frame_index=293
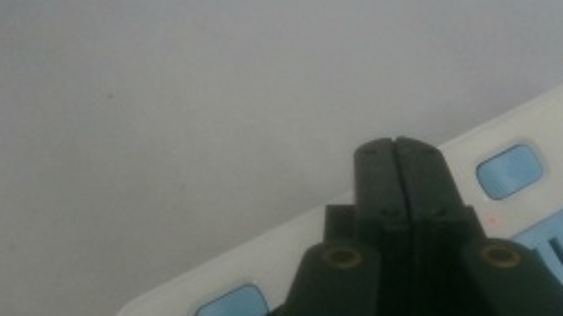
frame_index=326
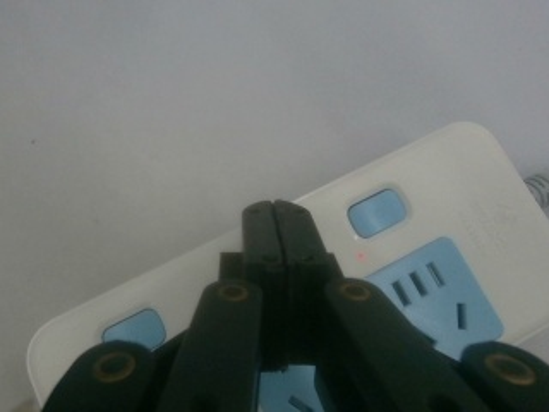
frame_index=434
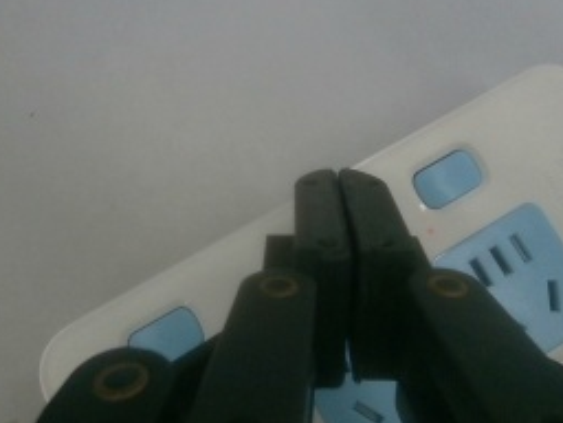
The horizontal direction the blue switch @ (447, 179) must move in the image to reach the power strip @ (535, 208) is right.
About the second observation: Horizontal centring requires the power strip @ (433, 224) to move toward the left.
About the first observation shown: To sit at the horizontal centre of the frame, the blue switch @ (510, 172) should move left.
